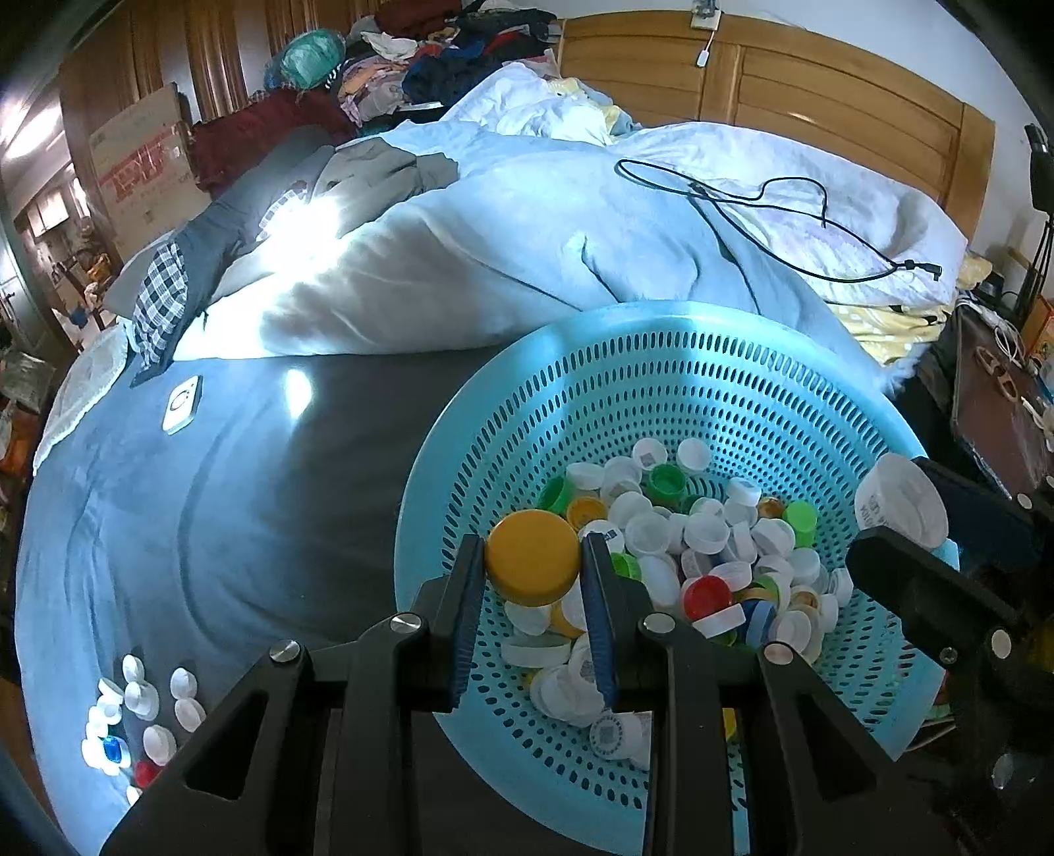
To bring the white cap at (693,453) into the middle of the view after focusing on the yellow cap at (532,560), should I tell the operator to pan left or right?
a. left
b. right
b. right
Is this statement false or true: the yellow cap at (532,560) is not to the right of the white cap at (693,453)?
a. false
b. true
b. true
